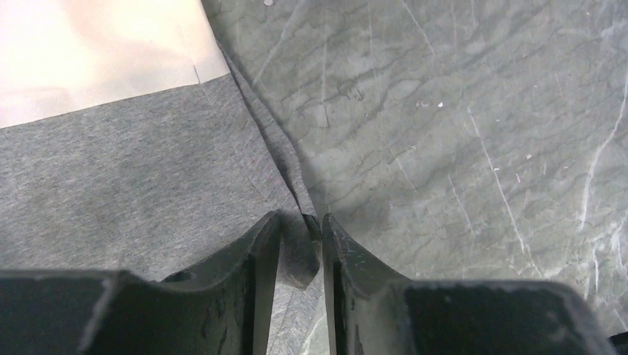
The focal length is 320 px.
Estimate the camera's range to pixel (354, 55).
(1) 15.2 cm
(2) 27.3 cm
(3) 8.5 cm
1
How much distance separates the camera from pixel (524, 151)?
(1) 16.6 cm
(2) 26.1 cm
1
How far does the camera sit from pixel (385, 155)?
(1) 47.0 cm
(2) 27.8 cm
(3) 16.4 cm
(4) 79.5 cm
3
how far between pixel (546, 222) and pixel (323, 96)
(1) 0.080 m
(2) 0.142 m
2
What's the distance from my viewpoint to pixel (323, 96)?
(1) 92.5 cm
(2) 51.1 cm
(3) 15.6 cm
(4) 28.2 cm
3
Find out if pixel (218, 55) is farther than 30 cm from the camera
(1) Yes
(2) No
2
